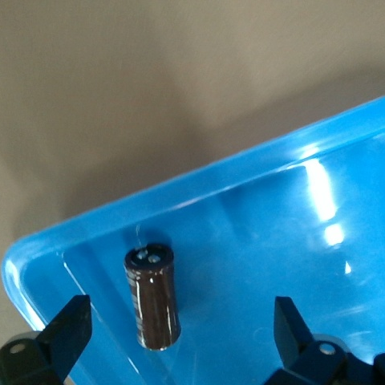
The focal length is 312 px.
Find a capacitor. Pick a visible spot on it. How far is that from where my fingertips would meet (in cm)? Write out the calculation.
Where the fingertips would meet: pixel (182, 313), depth ≈ 16.4 cm
Capacitor: pixel (153, 298), depth ≈ 18.2 cm
Forward = object depth - fingertip depth = 18.2 - 16.4 = 1.8 cm
Right of the fingertips ≈ -1.8 cm
Down from the fingertips ≈ -0.2 cm
Distance = sqrt(forward^2 + right^2 + down^2) = sqrt(1.8^2 + (-1.8)^2 + (-0.2)^2) = 2.6 cm
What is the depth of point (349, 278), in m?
0.193
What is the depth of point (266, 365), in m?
0.228
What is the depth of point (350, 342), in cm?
21.3
